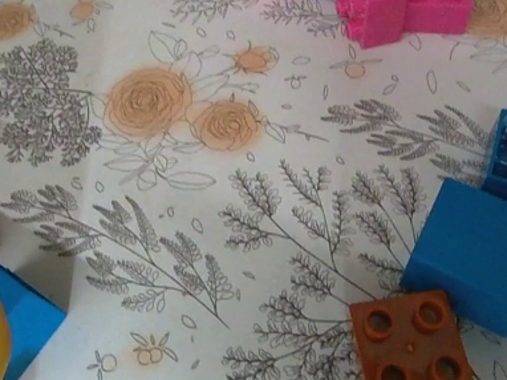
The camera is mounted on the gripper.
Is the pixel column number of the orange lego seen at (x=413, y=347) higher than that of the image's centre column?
Yes
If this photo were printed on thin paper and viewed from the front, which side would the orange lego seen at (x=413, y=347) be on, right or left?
Right
